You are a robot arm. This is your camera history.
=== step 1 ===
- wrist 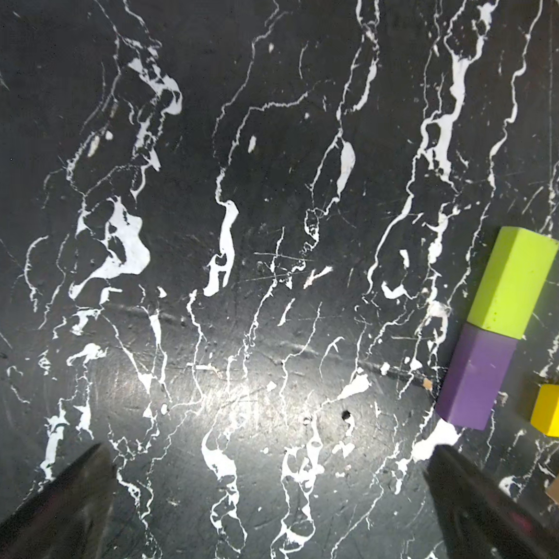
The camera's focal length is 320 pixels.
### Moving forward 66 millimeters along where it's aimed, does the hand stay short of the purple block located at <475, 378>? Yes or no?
Yes

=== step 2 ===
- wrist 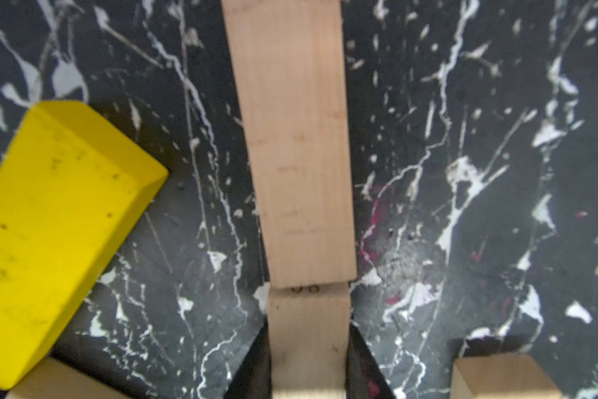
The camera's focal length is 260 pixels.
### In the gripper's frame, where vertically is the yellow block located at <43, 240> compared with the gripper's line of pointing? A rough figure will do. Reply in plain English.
According to the wrist camera, the yellow block located at <43, 240> sits relative to the claw's center line at 47 millimeters up.

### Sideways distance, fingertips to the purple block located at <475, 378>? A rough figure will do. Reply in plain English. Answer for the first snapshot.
The sideways correction needed to align the end effector with the purple block located at <475, 378> is 126 millimeters right.

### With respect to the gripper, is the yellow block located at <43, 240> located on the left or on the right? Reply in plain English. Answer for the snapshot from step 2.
To grasp the yellow block located at <43, 240>, the jaws have to slide left.

